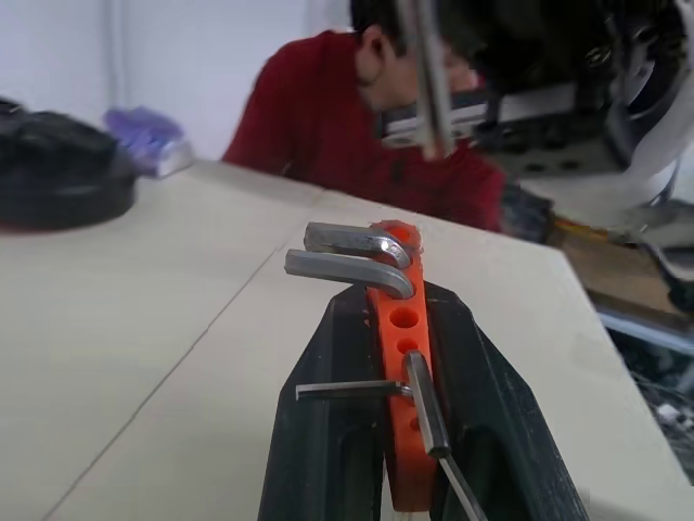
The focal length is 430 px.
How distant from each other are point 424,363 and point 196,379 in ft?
0.895

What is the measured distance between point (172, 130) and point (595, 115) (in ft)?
2.075

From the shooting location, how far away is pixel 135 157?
0.584 m

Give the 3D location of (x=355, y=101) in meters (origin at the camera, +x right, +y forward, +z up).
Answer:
(0.013, 0.761, 0.286)

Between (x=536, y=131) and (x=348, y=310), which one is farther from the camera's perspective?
(x=536, y=131)

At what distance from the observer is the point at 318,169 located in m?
0.821

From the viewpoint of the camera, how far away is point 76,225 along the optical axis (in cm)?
44.3

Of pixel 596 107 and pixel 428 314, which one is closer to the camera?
pixel 428 314

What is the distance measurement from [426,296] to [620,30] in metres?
0.103

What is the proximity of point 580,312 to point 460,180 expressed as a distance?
1.115ft

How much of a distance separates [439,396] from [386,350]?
11mm

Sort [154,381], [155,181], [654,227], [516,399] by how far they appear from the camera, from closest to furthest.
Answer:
1. [516,399]
2. [654,227]
3. [154,381]
4. [155,181]

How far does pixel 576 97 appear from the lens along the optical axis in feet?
0.356

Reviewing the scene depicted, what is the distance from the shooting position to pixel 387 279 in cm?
7.0

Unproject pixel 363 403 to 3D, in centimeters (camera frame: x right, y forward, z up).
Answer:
(0.2, 6.0, -2.0)

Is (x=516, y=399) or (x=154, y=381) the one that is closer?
(x=516, y=399)

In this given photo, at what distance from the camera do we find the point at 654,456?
0.318 m

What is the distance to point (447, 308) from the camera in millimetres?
74

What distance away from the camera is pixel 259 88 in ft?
2.621

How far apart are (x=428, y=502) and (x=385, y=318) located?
0.028m

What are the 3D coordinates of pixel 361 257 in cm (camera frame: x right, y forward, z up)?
(0.3, 7.7, 0.1)

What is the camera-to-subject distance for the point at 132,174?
50.9cm

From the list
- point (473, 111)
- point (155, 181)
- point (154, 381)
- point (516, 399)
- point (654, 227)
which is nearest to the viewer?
point (516, 399)
